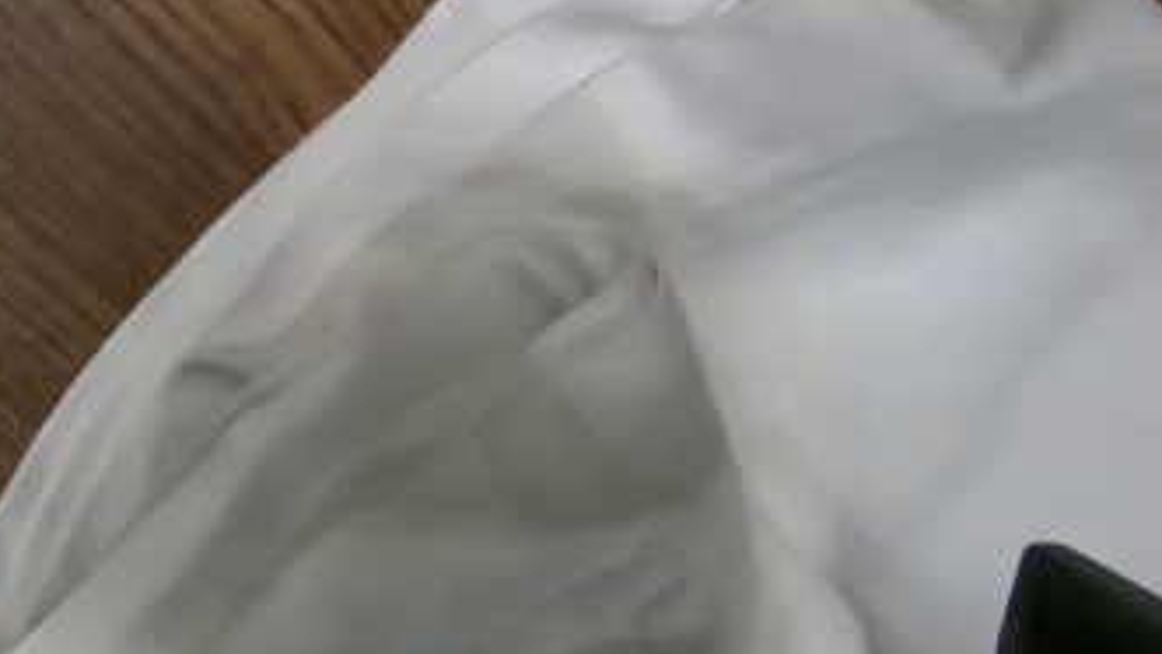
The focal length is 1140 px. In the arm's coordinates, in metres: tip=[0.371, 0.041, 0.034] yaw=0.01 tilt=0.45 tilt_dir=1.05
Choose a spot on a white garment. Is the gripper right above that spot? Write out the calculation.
White garment: at (474, 547)
Going straight down, the gripper lands at: (366, 454)
Offset right in the picture ≈ 0.013 m
Offset up in the picture ≈ -0.013 m
Picture right, in the arm's axes = (cos(yaw), sin(yaw)) = (cos(0.01), sin(0.01)) = (1.000, 0.010)
Picture up, in the arm's axes = (-sin(yaw), cos(yaw)) = (-0.010, 1.000)
Move = offset right × picture right + offset up × picture up = 0.013 × (1.000, 0.010) + (-0.013) × (-0.010, 1.000) = (0.013, -0.013) m
New position = tip + move = (0.371, 0.041) + (0.013, -0.013) = (0.384, 0.028) m
Distance to move = √(0.013² + (-0.013)²) = 0.018 m
Lined up (within 0.02 m)? 0.018 < 0.02, so yes
